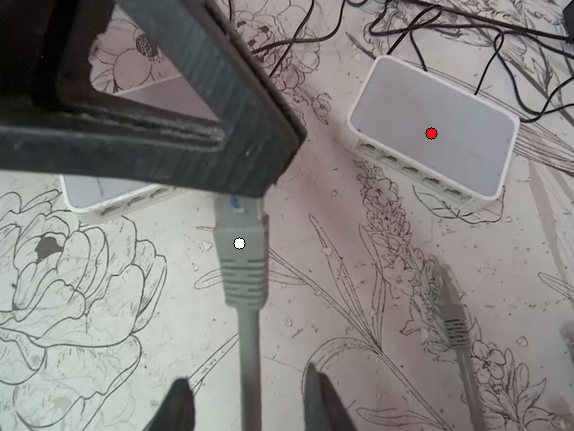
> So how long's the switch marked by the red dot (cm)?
10.3 cm
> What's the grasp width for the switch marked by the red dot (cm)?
7.1 cm
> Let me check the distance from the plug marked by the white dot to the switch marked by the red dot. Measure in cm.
20.7 cm
